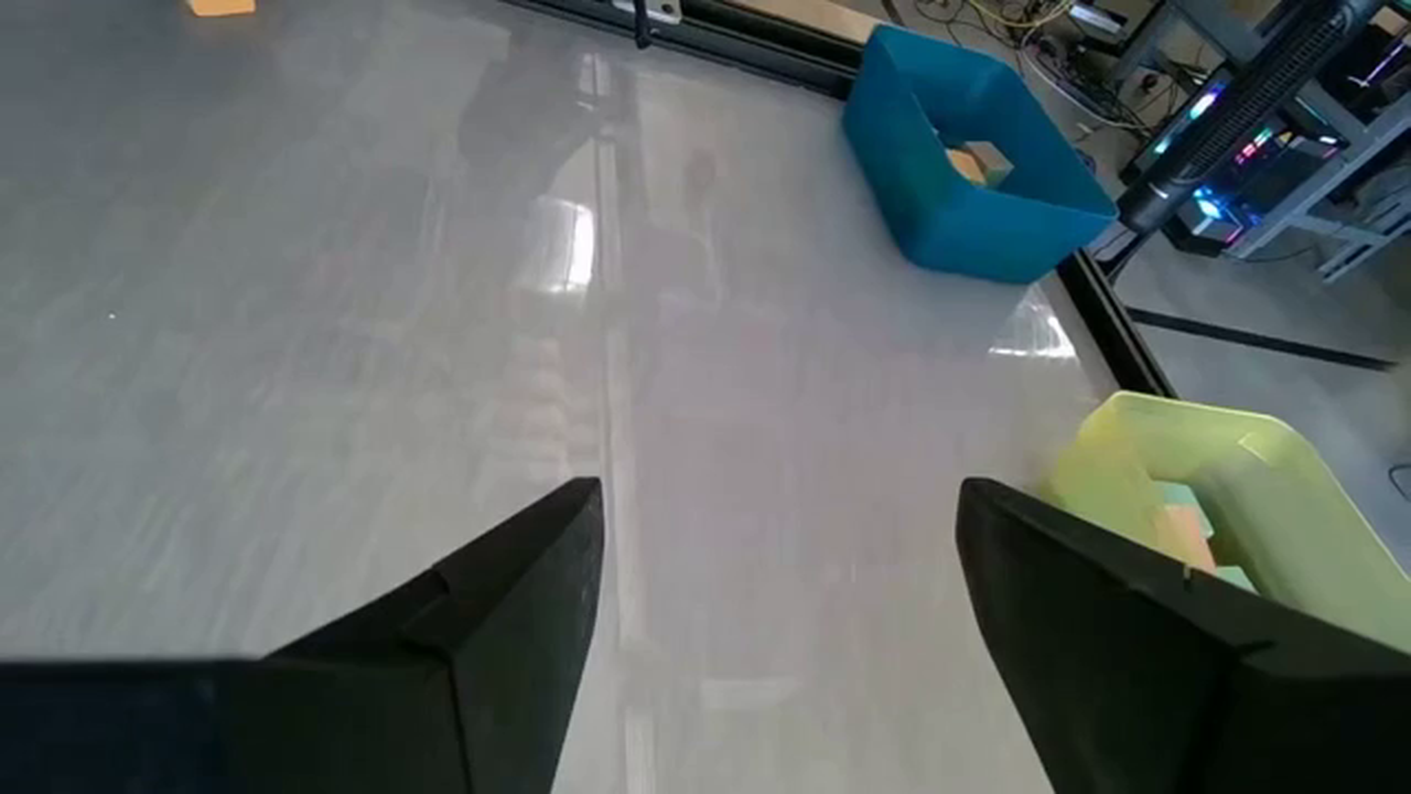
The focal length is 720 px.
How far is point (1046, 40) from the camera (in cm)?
368.2
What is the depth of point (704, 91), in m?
0.506
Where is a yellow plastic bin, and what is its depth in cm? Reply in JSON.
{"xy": [1295, 532], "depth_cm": 34.3}
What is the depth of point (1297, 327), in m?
2.675
